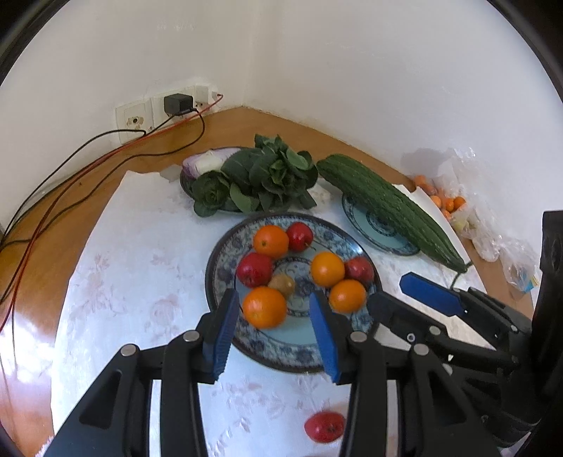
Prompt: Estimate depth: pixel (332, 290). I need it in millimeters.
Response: It's roughly 188 mm from the lens.

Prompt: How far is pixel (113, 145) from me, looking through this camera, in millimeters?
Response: I'd estimate 333 mm.

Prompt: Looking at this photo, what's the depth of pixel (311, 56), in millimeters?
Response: Approximately 408 mm.

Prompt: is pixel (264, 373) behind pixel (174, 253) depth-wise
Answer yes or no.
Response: No

